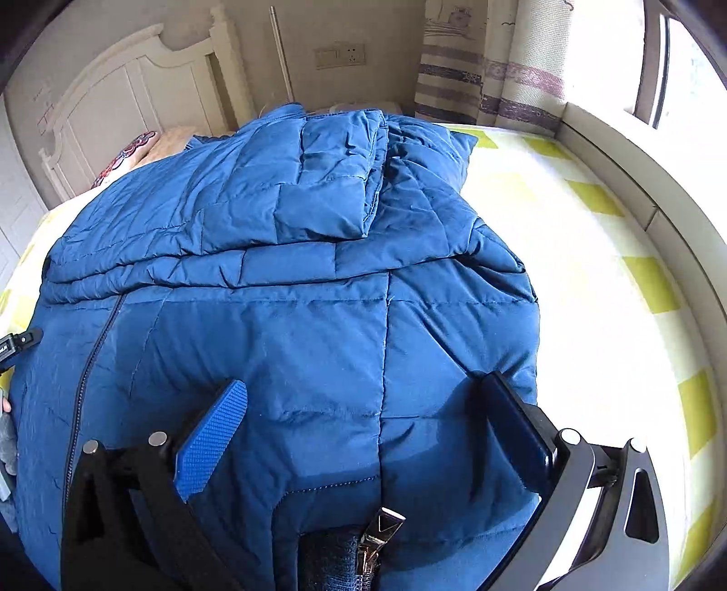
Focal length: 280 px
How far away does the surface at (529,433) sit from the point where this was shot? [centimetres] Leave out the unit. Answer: 6.7
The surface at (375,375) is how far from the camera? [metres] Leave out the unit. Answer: 0.104
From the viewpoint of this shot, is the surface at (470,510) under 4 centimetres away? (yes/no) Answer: no
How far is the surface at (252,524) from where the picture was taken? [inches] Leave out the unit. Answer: 2.9
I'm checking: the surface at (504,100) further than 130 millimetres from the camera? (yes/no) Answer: yes
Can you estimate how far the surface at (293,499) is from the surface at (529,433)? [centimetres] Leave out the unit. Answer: 8.3
